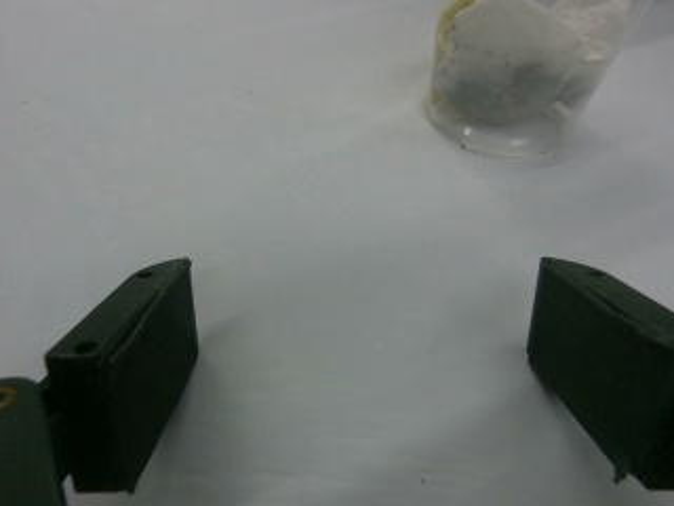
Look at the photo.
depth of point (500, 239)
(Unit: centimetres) about 12.7 cm
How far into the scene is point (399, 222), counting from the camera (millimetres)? about 130 mm
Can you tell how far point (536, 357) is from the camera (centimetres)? about 10.2 cm
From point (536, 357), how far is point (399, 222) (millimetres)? about 50 mm
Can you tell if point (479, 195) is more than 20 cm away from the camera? no
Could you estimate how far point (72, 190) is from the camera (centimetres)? about 13.4 cm
